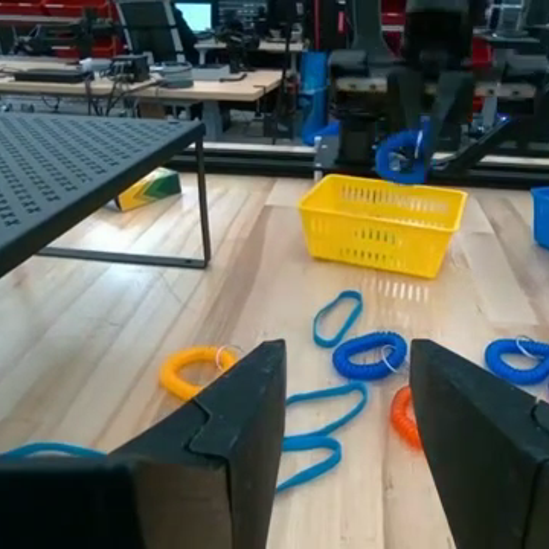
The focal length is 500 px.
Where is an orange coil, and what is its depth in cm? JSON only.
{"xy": [404, 426], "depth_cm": 29.8}
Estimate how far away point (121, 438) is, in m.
0.290
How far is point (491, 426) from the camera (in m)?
0.069
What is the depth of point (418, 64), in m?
0.421
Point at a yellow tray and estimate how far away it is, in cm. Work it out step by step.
Location: (382, 226)
Edge pixels: (301, 215), (450, 235)
Span in pixels = sqrt((450 - 301)^2 + (235 - 215)^2) = 150 px
True span: about 13.8 cm
Depth = focal length * true span / span in pixels = 500 * 13.8 / 150 = 46.0 cm
